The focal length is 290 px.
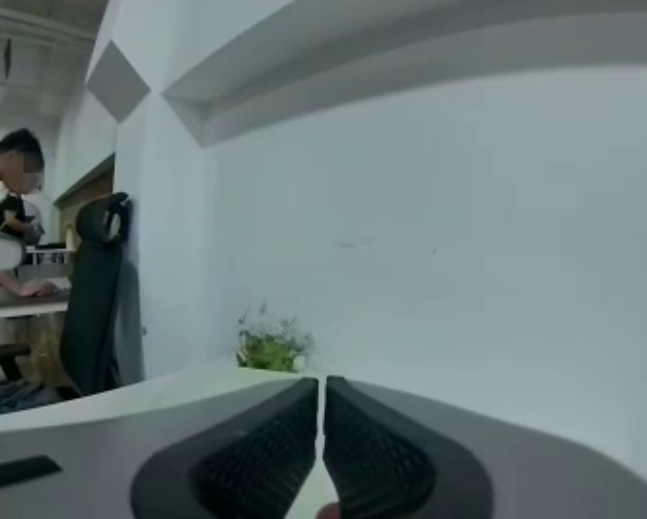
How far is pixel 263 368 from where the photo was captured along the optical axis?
564 mm

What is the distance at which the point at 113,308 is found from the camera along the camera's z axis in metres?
0.647

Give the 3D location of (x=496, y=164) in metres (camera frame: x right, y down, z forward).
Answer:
(0.259, -0.139, 0.386)

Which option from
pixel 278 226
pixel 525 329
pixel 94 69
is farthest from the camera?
pixel 94 69

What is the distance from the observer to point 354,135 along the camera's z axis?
53.2 centimetres

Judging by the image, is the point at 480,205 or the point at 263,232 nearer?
the point at 480,205

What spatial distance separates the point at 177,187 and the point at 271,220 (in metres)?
0.379

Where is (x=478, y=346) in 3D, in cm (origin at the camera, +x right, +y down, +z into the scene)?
(23.9, 13.9, 41.8)

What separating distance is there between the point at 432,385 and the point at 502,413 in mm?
122

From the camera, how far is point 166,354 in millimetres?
851

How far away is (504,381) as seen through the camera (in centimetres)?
39.4

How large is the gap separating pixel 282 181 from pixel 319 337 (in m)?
0.355

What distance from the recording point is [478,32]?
368 millimetres

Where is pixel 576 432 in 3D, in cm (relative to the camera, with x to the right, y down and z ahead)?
(37.2, 26.7, 32.5)

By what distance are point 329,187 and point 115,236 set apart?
28.06 inches

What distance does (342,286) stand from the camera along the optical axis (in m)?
0.567

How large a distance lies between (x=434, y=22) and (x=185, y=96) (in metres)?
0.730

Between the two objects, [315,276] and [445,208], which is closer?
[445,208]

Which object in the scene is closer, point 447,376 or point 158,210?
point 447,376

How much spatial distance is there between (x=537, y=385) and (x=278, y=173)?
2.119 ft

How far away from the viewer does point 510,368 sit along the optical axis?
389 mm

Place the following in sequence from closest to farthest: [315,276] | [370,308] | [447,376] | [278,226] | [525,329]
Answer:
[525,329]
[447,376]
[370,308]
[315,276]
[278,226]

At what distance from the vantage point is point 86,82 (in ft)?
2.695
